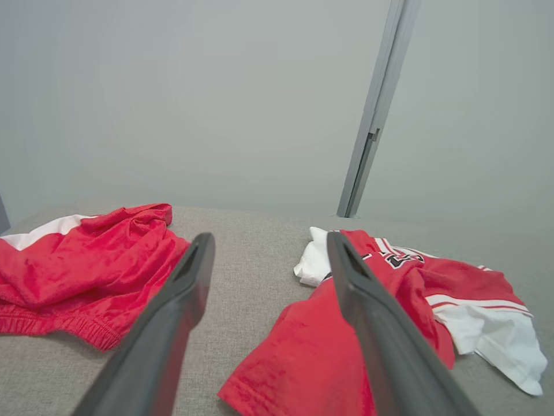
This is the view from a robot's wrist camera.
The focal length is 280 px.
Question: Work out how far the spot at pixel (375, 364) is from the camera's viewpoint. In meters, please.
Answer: Roughly 0.064 meters.

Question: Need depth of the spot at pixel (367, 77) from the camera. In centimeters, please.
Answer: I'd say 72.1 centimeters.

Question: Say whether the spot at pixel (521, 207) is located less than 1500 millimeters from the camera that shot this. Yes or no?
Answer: Yes.

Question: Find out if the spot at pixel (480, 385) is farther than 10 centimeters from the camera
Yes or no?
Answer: Yes.

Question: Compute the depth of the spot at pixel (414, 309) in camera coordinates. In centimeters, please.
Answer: That's 24.4 centimeters.

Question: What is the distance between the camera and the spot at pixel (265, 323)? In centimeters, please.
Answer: Its depth is about 27.4 centimeters.

